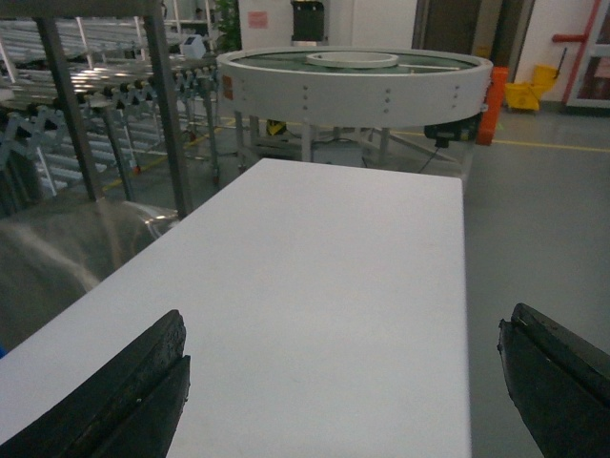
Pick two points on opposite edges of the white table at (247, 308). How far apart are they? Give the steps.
Real span ≈ 50.5 cm
Edge pixels: (68, 308), (466, 308)
Span in pixels = 466 − 68 = 398 px
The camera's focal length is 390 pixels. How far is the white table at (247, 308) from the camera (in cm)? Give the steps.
Distance = focal length × real span / span in pixels = 390 × 50.5 / 398 = 49.5 cm
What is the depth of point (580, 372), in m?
0.078
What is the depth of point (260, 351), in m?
0.427
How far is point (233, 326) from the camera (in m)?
0.462
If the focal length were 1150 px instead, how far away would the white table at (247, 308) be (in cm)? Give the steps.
Distance = focal length × real span / span in pixels = 1150 × 50.5 / 398 = 145.9 cm
